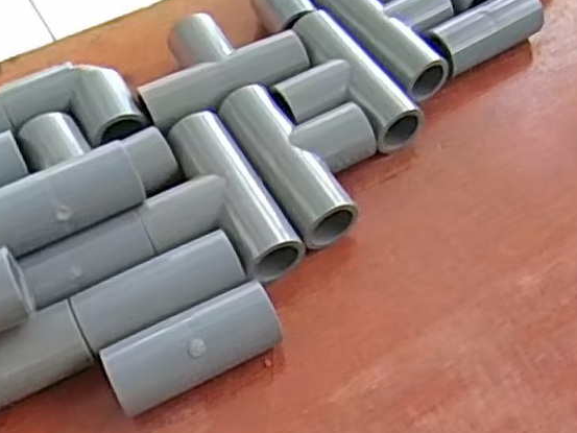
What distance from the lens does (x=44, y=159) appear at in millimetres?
372

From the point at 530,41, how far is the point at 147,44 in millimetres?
223

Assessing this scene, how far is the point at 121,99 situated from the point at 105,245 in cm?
9.0

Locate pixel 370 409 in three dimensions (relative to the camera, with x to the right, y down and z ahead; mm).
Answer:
(35, 80, 323)

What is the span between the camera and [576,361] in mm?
330

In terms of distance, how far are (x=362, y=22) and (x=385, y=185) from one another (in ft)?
0.32

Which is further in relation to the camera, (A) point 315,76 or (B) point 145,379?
(A) point 315,76

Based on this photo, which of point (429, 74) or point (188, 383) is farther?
point (429, 74)

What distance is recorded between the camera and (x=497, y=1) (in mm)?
420

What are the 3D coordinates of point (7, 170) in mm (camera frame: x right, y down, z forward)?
(-126, -21, 367)

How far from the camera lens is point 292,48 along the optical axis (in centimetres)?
40.5

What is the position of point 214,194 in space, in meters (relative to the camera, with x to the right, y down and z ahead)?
(-0.033, -0.010, 0.357)

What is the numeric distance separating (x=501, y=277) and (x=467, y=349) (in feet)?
0.13

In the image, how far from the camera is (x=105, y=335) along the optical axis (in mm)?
324

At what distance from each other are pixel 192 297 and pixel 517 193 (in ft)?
0.55

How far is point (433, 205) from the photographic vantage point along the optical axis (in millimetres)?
376

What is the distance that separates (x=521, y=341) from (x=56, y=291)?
19.9cm

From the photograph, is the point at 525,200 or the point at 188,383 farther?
the point at 525,200

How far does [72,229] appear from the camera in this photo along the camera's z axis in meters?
0.34

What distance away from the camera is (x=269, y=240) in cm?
34.4

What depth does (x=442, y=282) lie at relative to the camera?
35.4cm
